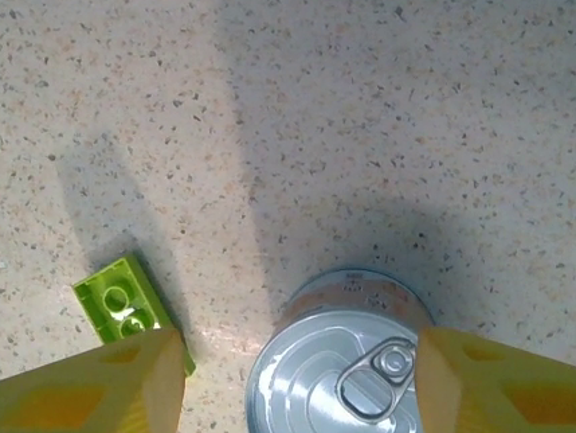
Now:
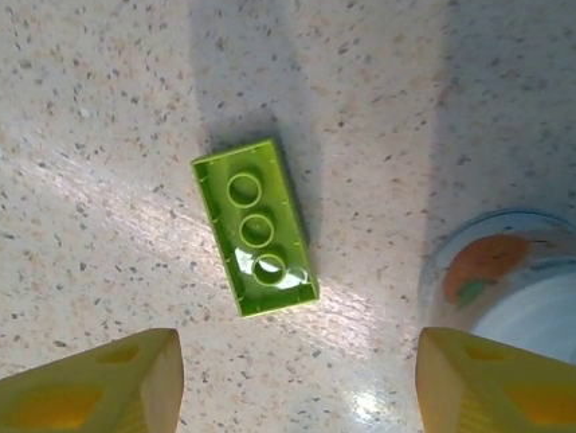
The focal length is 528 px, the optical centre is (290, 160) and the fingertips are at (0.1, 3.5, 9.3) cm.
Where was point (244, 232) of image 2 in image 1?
[124, 333]
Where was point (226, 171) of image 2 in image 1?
[103, 287]
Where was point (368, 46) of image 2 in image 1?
[187, 168]
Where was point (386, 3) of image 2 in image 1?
[192, 134]
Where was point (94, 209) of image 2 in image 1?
[21, 337]
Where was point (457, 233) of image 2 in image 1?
[294, 295]
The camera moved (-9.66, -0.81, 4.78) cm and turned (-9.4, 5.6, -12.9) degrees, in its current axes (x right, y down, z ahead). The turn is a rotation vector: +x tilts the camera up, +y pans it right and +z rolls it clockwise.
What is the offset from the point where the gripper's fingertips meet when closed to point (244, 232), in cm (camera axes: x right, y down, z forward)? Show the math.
Same point in image 1: (124, 333)
Lens distortion: small
Without the rotation = (124, 333) rotated by (9.4, -5.6, 12.9) degrees = (47, 200)
Disparity in x = 47 - 244 = -197 px
Pixels from centre = 47 - 290 = -243 px
Depth = (focal length * move right - pixels from centre * move ahead) / disparity = (528 * (-9.66) - (-243) * 4.78) / (-197) = (-5100.48 - (-1161.54)) / (-197) = -3938.94 / (-197) = 20.0 cm
Right of the camera = (x - centre x) * depth / focal length = (244 - 290) * 20.0 / 528 = -1.7 cm
Down from the camera = (y - centre y) * depth / focal length = (232 - 160) * 20.0 / 528 = 2.7 cm
From the fingertips = (right, down, depth) - fingertips = (-1.7, 2.7, 20.0) - (0.1, 3.5, 9.3) = (-1.8, -0.8, 10.7) cm
Would the fingertips close on that exact spot? no
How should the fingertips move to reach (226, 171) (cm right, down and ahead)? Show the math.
Same point in image 1: (103, 287)
Lens distortion: small
Without the rotation = (103, 287) rotated by (9.4, -5.6, 12.9) degrees = (32, 151)
Disparity in x = 32 - 226 = -194 px
Pixels from centre = 32 - 290 = -258 px
Depth = (focal length * move right - pixels from centre * move ahead) / disparity = (528 * (-9.66) - (-258) * 4.78) / (-194) = (-5100.48 - (-1233.24)) / (-194) = -3867.24 / (-194) = 19.9 cm
Right of the camera = (x - centre x) * depth / focal length = (226 - 290) * 19.9 / 528 = -2.4 cm
Down from the camera = (y - centre y) * depth / focal length = (171 - 160) * 19.9 / 528 = 0.4 cm
From the fingertips = (right, down, depth) - fingertips = (-2.4, 0.4, 19.9) - (0.1, 3.5, 9.3) = (-2.5, -3.1, 10.6) cm
Would the fingertips close on that exact spot? no
